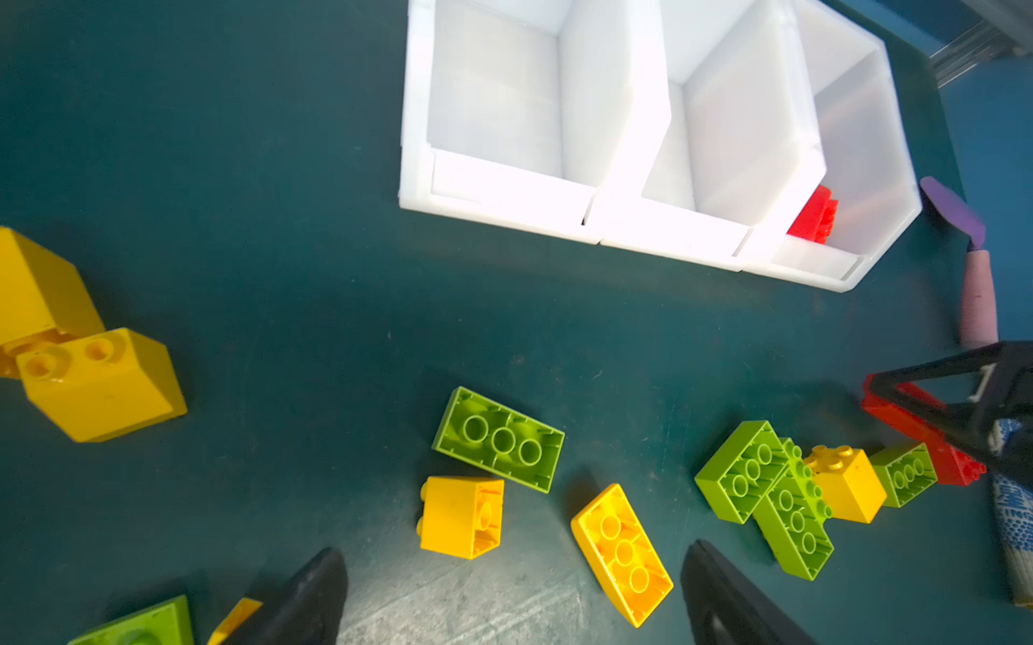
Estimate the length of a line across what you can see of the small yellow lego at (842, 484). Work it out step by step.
Physical span ~ 4.0 cm
Edges: (823, 495), (873, 468)
Span in pixels = sqrt((873 - 823)**2 + (495 - 468)**2) = 57 px
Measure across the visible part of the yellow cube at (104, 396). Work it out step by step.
Physical span ~ 3.8 cm
Edges: (87, 337), (117, 436)
Span in pixels = sqrt((117 - 87)**2 + (436 - 337)**2) = 103 px
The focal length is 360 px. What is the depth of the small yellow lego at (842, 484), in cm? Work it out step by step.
Depth = focal length * physical span / span in pixels = 360 * 4.0 / 57 = 25.3 cm
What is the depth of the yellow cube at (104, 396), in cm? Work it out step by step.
Depth = focal length * physical span / span in pixels = 360 * 3.8 / 103 = 13.3 cm
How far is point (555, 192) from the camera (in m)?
0.20
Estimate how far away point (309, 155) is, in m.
0.20
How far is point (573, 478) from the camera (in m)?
0.22
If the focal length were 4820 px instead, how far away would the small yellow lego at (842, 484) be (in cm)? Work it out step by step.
Depth = focal length * physical span / span in pixels = 4820 * 4.0 / 57 = 338.2 cm
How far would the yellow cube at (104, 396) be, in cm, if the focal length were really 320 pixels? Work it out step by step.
Depth = focal length * physical span / span in pixels = 320 * 3.8 / 103 = 11.8 cm
